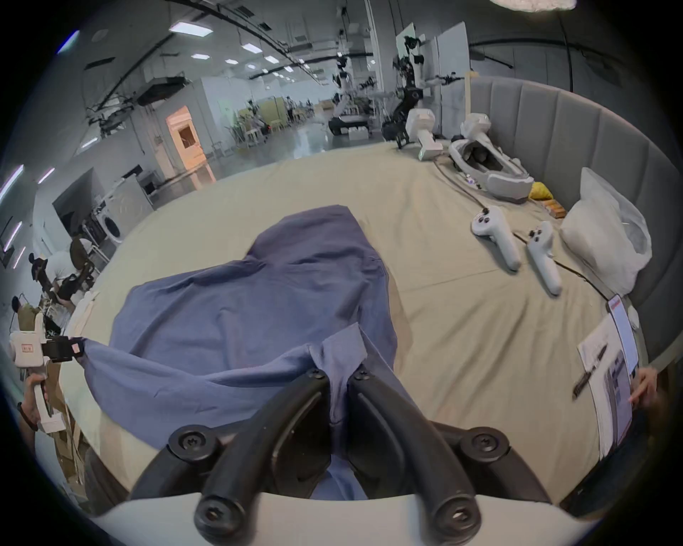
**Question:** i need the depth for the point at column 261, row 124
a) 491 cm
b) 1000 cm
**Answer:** a

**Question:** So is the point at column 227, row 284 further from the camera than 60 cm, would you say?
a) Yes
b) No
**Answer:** b

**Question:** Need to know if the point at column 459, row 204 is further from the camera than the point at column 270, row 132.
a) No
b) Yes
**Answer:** a

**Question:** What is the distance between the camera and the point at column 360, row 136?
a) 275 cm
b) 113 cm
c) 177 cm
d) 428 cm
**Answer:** a

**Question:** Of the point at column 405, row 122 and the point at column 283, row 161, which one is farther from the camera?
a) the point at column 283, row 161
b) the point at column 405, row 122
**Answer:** b

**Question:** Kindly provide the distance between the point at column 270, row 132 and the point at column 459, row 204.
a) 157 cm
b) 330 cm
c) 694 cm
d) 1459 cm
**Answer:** c

